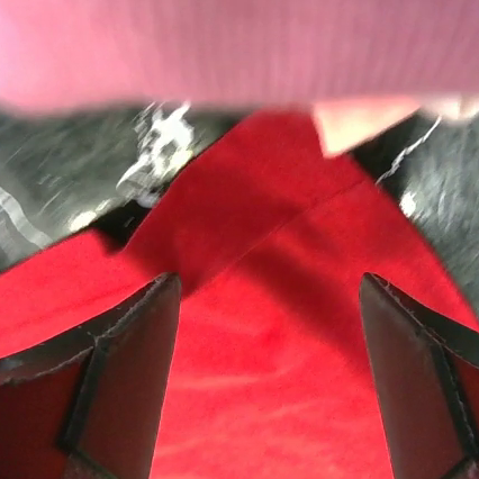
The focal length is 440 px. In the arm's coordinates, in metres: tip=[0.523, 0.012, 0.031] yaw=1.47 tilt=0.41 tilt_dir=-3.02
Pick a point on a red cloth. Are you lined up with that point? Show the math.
Red cloth: at (272, 228)
Where the gripper would land: (273, 256)
Offset right in the image ≈ 0.000 m
Offset up in the image ≈ 0.012 m
Image right, in the arm's axes = (cos(yaw), sin(yaw)) = (cos(1.47), sin(1.47)) = (0.101, 0.995)
Image up, in the arm's axes = (-sin(yaw), cos(yaw)) = (-0.995, 0.101)
Move = offset right × image right + offset up × image up = 0.000 × (0.101, 0.995) + 0.012 × (-0.995, 0.101) = (-0.012, 0.001) m
Target = tip + move = (0.523, 0.012) + (-0.012, 0.001) = (0.511, 0.013) m
Distance to move = √((-0.012)² + 0.001²) = 0.012 m
Lined up (within 0.02 m)? 0.012 < 0.02, so yes
